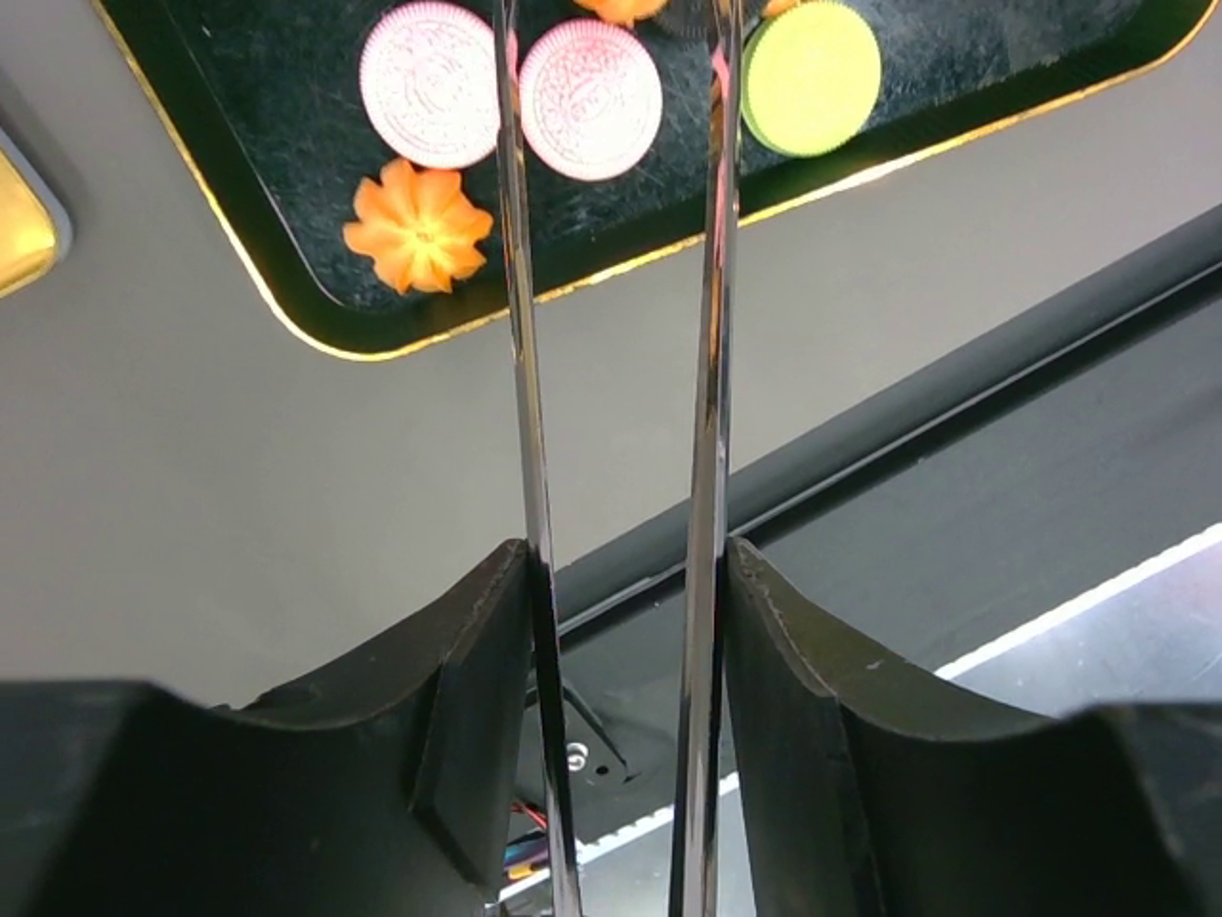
### Toward which side of the frame must the black tray at (252,86) be moved to get to the pink cookie at (592,86)? Say left or right.
right

### In this gripper camera view, is the orange flower cookie at (422,228) narrow enough to fit between fingers that open to 3 inches? Write 1 for yes and 0 for no.
1

### quick one: in the image, would the orange flower cookie at (422,228) go down or up to get to the black tray at (252,86)?
up

### Up or down in the image: which way must the pink cookie at (592,86) move to reach the orange flower cookie at (422,228)?
down

